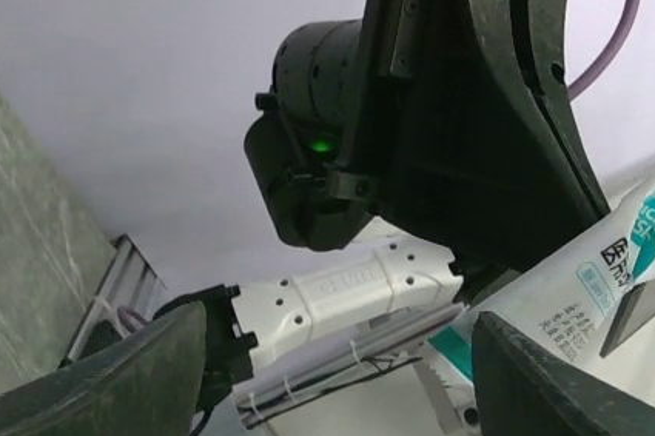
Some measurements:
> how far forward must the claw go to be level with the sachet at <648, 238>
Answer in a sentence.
In the gripper's forward direction, the gap from the tips to the sachet at <648, 238> measures 1.5 cm.
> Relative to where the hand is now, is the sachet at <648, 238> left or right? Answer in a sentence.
To reach the sachet at <648, 238>, the hand has to go right.
